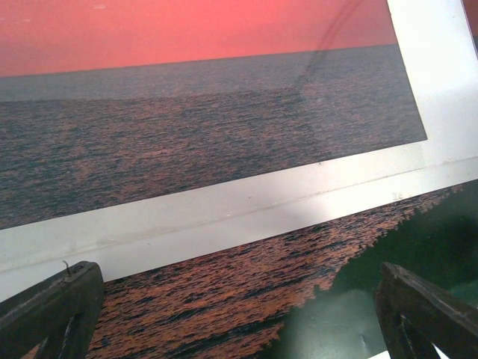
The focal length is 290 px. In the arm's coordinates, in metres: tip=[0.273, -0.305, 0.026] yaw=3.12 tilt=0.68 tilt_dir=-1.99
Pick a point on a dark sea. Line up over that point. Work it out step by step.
Dark sea: at (92, 140)
Where the gripper would land: (223, 271)
Gap right in the image ≈ -0.052 m
Gap up in the image ≈ 0.049 m
Image right, in the arm's axes = (cos(yaw), sin(yaw)) = (cos(3.12), sin(3.12)) = (-1.000, 0.022)
Image up, in the arm's axes = (-sin(yaw), cos(yaw)) = (-0.022, -1.000)
Move = gap right × image right + gap up × image up = -0.052 × (-1.000, 0.022) + 0.049 × (-0.022, -1.000) = (0.051, -0.050) m
New position = tip + move = (0.273, -0.305) + (0.051, -0.050) = (0.324, -0.355) m
Length of the move = √(0.051² + (-0.050)²) = 0.071 m
Already lined up (within 0.02 m)? 0.071 ≥ 0.02, so no
